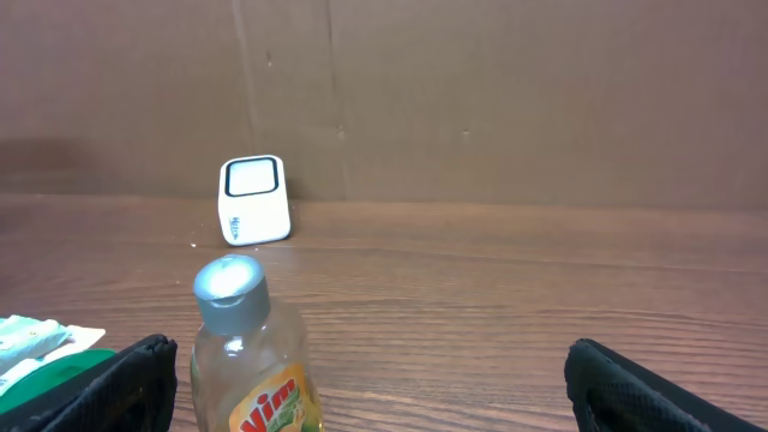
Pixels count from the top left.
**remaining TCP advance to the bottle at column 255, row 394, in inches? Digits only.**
2

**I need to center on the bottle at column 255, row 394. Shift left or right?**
left

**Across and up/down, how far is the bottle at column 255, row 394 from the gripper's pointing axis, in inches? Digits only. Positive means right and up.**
[-2, -3]

